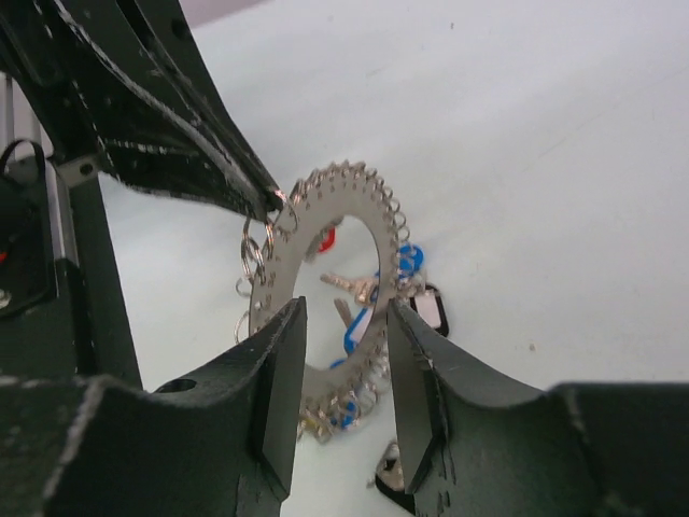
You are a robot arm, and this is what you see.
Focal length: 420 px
1. Less than 0.1 m between the lens and pixel column 423, row 413? (yes/no)
yes
2. distance from camera to pixel column 624, row 341 (meters)?
approximately 0.278 m
3. If you stretched a string from pixel column 423, row 413 straight to pixel column 623, row 164, how long would it be (meters)?
approximately 0.377 m
